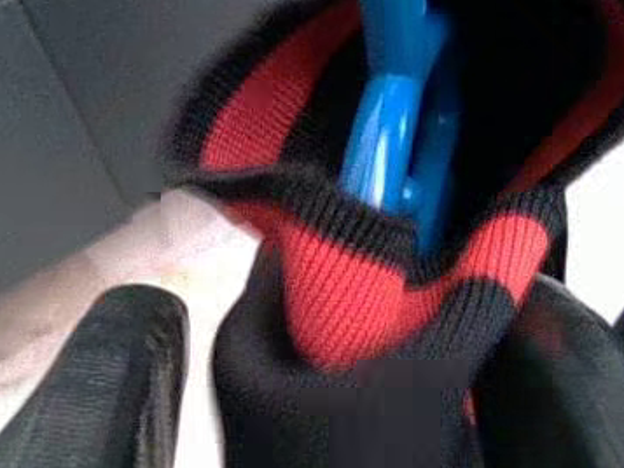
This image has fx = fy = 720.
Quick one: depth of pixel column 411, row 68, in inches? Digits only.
3.2

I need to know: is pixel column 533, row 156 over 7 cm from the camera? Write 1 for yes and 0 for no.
1

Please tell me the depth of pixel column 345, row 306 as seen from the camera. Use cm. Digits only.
7.3

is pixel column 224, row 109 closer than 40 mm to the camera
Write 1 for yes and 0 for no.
0

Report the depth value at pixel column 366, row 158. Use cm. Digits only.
7.9

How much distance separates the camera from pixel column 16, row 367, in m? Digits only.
1.014

